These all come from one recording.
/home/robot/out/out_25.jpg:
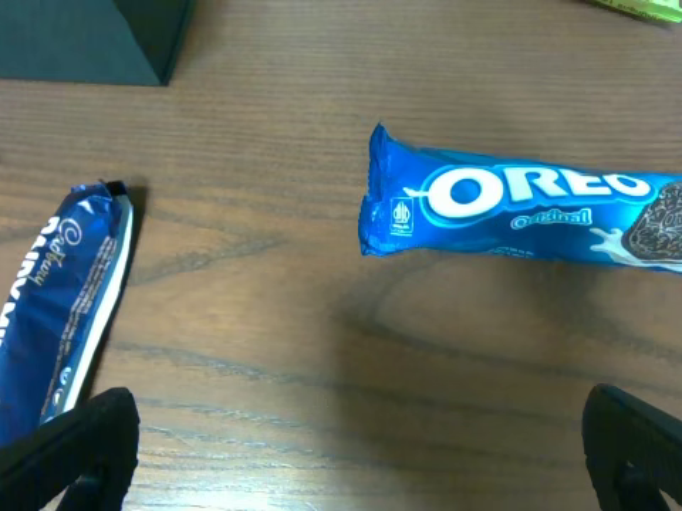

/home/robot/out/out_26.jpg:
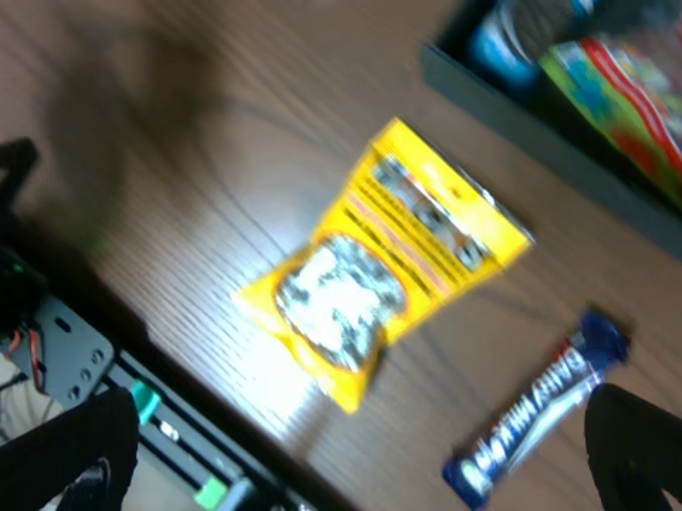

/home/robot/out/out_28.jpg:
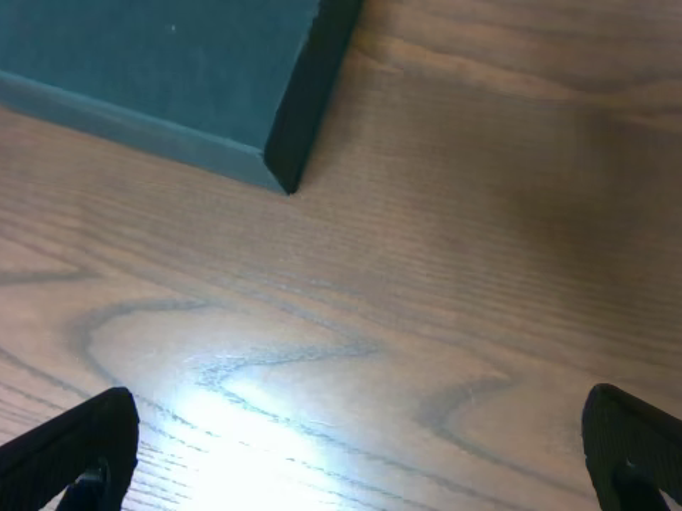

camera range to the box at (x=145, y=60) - 23 cm
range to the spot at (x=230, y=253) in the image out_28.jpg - 30 cm
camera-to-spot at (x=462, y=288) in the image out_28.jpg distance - 29 cm
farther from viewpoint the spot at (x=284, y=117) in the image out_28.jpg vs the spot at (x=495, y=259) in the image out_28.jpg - the spot at (x=495, y=259) in the image out_28.jpg
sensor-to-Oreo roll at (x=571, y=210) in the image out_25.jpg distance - 18 cm
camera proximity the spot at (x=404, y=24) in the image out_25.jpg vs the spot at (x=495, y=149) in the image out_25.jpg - the spot at (x=495, y=149) in the image out_25.jpg
